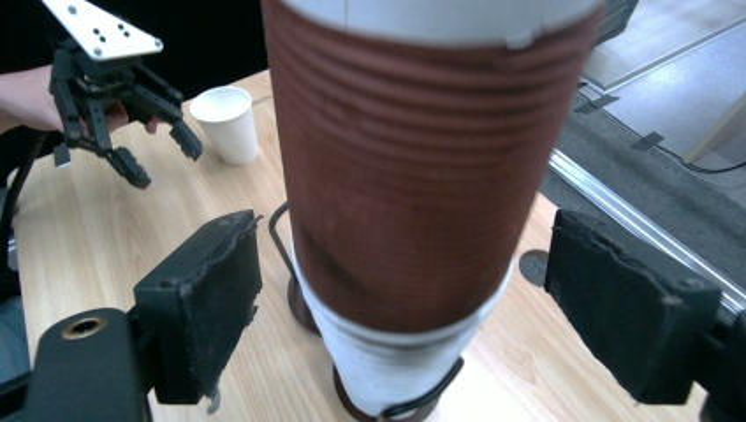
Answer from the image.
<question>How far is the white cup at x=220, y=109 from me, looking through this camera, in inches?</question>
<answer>20.8 inches</answer>
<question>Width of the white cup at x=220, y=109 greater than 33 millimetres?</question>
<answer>Yes</answer>
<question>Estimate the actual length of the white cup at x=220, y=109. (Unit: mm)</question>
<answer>106 millimetres</answer>
